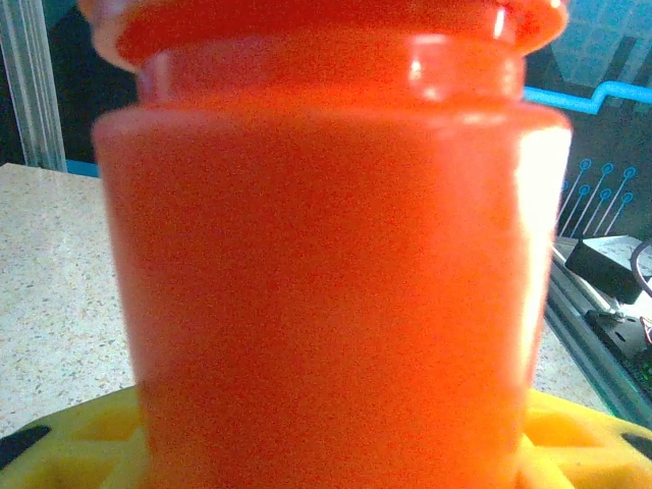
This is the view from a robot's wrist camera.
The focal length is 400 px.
Q1. How far is the spot at (538, 149) from me, looking through this camera, in metres? Answer in a sentence.
A1. Looking through the camera, the spot at (538, 149) is about 0.049 meters away.

Q2. Of the spot at (414, 14) and the spot at (6, 152), is the latter farther from the camera? (Y/N)
A2. Y

Q3. How far back from the lens is the spot at (571, 45), in metres? Answer in a sentence.
A3. The range from the camera to the spot at (571, 45) is 0.523 meters.

